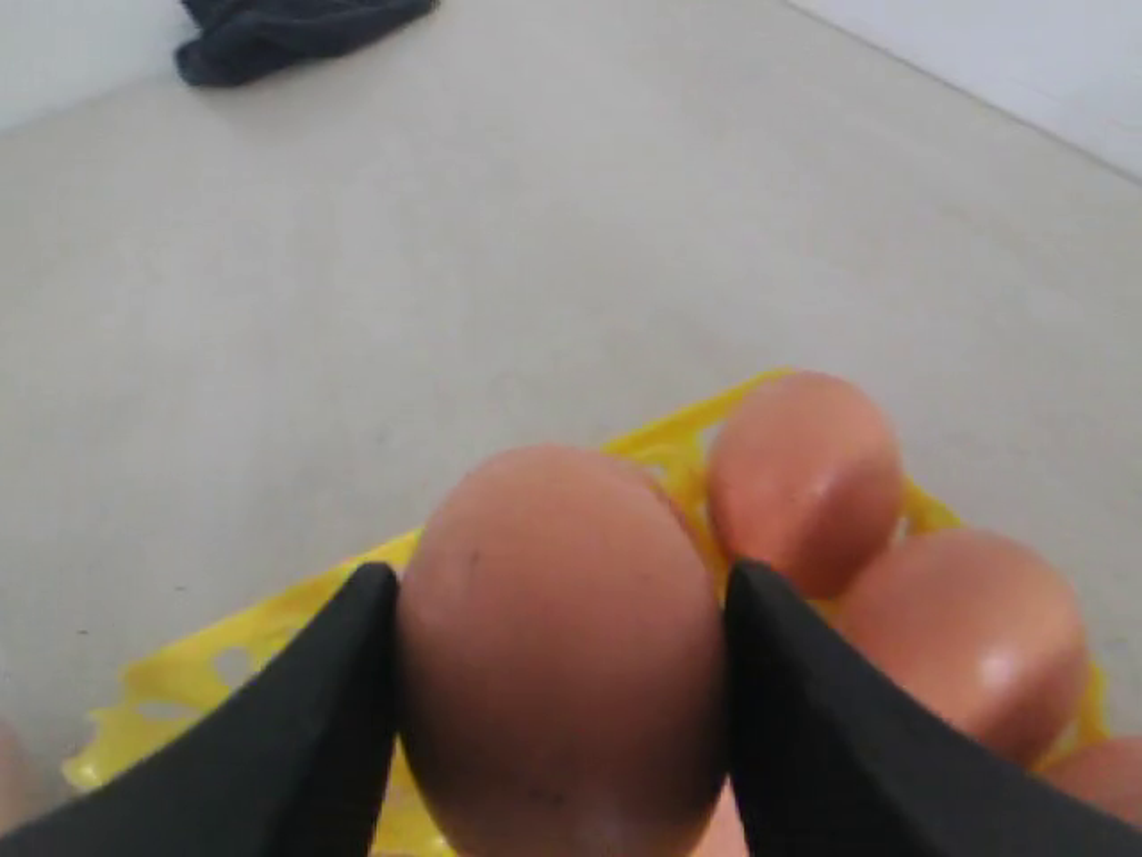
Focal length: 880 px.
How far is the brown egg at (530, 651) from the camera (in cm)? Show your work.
Actual size ≈ 3.7 cm
Edge pixels: (400, 651), (723, 651)
Apparent size = 723 - 400 = 323 px
Depth = focal length · actual size / apparent size = 880 · 3.7 / 323 = 10.1 cm
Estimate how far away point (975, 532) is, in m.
0.153
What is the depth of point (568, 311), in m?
0.355
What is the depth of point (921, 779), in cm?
7.1
